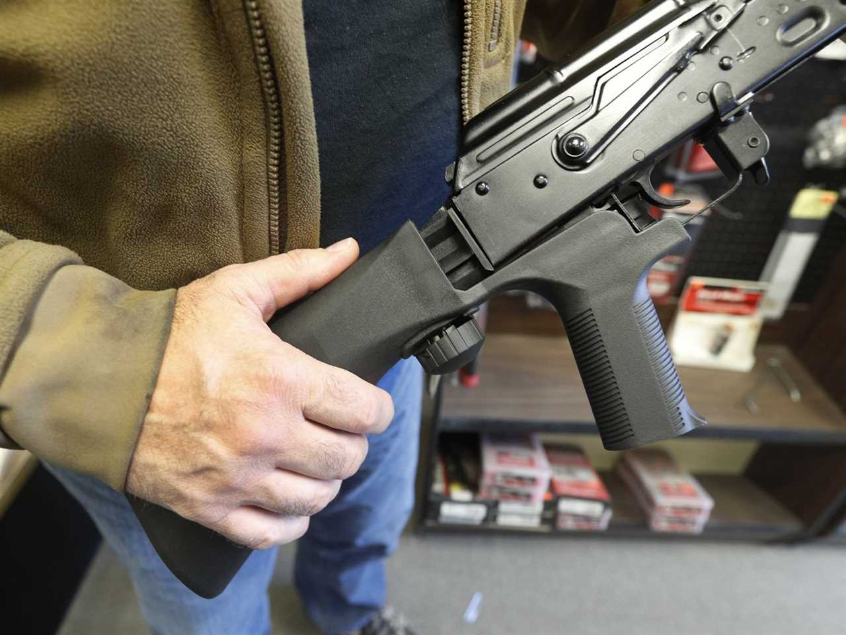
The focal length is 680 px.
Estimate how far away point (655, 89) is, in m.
0.503
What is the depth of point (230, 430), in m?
0.444
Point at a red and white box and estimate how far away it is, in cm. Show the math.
Position in the image: (718, 323)
Opposite edges: (685, 365), (751, 280)
Span in pixels = √((751 − 685)² + (365 − 280)²) = 108 px
Actual span ≈ 16.0 cm
Depth = focal length × actual span ÷ span in pixels = 680 × 16.0 ÷ 108 = 100.7 cm
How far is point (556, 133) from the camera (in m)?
0.507
